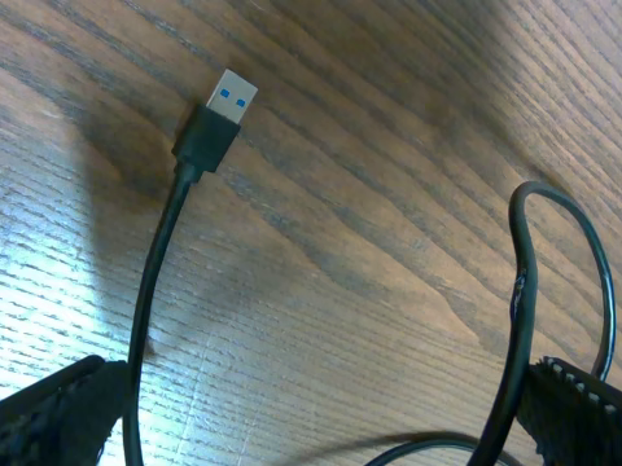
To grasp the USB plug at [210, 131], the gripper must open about 1.4cm.
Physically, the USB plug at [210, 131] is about 3.3cm in length.
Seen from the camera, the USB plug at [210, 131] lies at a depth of 12.7cm.
